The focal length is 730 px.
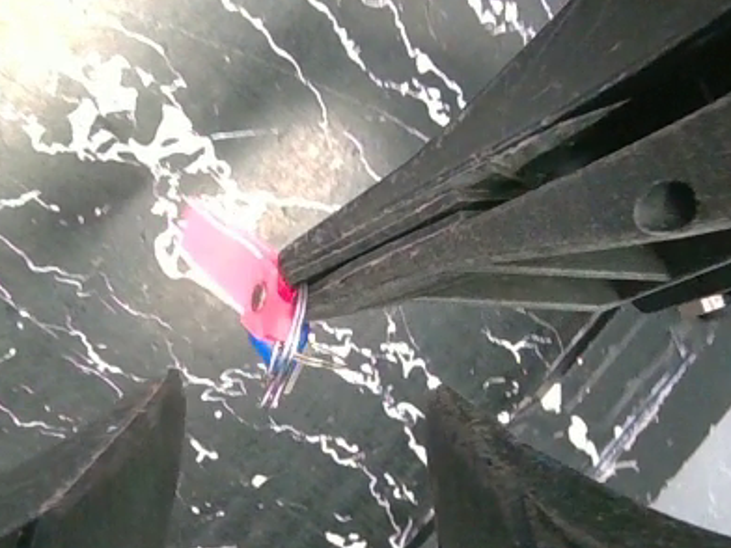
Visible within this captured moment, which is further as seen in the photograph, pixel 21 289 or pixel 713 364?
pixel 713 364

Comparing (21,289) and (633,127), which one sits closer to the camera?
(633,127)

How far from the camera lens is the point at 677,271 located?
0.154 meters

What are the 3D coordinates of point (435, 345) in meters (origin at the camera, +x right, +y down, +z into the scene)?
(0.036, 0.038, 0.389)

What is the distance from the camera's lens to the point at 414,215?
0.485ft

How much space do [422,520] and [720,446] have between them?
0.216 meters

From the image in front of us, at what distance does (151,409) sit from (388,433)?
11.06 inches

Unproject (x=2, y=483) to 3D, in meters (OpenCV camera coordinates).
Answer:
(-0.044, 0.025, 0.084)

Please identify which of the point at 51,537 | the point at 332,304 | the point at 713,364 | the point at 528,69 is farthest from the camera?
the point at 713,364

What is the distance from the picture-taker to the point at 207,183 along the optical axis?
0.325m

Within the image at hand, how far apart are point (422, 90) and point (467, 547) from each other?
0.959 ft

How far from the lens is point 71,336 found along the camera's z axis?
1.030ft

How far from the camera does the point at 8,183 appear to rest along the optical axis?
0.292m

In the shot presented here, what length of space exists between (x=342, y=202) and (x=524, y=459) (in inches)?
10.33

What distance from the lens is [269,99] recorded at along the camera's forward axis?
329 millimetres

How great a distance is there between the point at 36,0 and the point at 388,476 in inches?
11.14

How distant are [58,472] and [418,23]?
1.000 feet

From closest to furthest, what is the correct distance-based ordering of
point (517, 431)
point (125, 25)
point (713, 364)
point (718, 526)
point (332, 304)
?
point (332, 304), point (125, 25), point (517, 431), point (713, 364), point (718, 526)

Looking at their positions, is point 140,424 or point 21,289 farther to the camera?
point 21,289

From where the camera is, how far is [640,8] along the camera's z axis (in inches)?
4.68

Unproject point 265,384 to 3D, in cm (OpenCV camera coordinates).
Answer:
(-4.9, 5.4, 35.5)

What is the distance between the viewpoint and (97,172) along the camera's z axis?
0.305 metres

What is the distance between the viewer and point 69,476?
0.086 m
